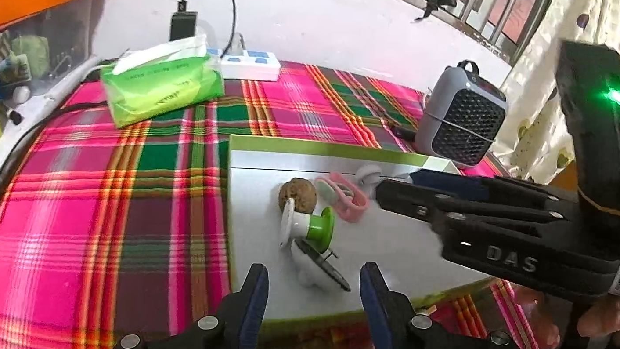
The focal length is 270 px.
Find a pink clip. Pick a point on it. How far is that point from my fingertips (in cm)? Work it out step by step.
Where the fingertips would meet: at (312, 272), depth ≈ 13.1 cm
Pink clip: at (348, 201), depth ≈ 21.2 cm
Forward = object depth − fingertip depth = 21.2 − 13.1 = 8.1 cm
Right of the fingertips ≈ 2.8 cm
Down from the fingertips ≈ -3.5 cm
Total distance = √(forward² + right² + down²) = √(8.1² + 2.8² + (-3.5)²) = 9.3 cm
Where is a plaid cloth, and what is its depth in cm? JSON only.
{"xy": [107, 243], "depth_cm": 14.6}
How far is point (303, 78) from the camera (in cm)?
42.2
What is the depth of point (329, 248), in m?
0.20
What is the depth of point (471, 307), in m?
0.20
